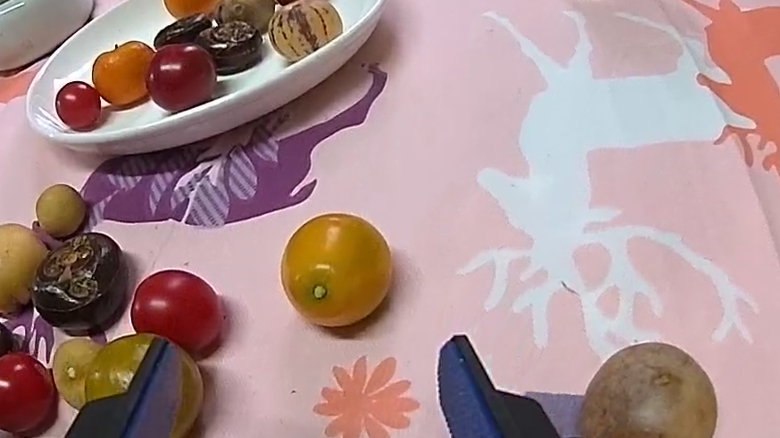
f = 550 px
straight-line distance the orange tomato at x=336, y=268 to the brown fruit at x=648, y=409:
10.1 centimeters
the orange tomato real width:
3.7 centimeters
the orange tomato depth estimate:
17.1 centimeters
